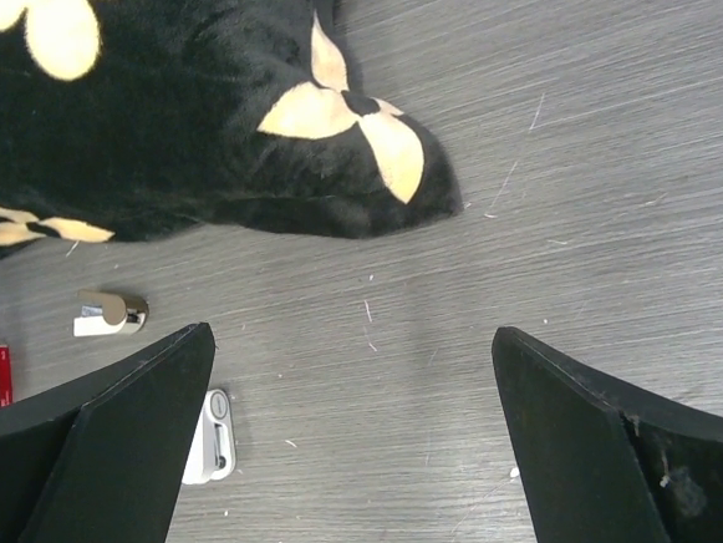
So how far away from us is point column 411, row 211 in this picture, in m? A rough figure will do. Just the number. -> 0.35
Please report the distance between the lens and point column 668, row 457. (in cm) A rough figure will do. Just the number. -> 7
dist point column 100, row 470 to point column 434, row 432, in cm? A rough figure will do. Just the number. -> 27
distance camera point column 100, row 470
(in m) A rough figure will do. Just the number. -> 0.09
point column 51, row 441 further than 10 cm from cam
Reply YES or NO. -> NO
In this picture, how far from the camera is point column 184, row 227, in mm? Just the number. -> 415
